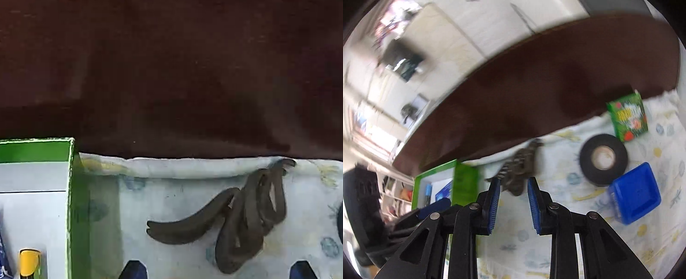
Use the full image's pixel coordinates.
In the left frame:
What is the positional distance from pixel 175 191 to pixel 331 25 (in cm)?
15.2

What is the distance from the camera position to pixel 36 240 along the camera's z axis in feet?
0.570

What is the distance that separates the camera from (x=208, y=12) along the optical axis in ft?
0.378

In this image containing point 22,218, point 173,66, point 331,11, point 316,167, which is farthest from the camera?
point 316,167

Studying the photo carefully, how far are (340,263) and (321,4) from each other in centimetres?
19.6

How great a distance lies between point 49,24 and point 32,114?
67 millimetres

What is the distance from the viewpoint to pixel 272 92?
0.517 ft

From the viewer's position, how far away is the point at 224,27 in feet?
0.399

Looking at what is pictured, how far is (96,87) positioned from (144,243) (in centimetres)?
10.6

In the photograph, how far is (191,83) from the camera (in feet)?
0.508

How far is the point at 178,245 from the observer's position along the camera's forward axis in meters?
0.185

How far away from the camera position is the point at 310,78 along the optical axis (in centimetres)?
14.6

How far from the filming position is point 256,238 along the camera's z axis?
0.174m

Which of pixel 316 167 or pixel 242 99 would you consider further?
pixel 316 167

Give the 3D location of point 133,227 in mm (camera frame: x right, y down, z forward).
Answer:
(-27, 59, 189)

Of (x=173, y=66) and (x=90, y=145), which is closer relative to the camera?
(x=173, y=66)

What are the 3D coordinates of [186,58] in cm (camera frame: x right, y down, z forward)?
(0.6, -4.1, 14.0)
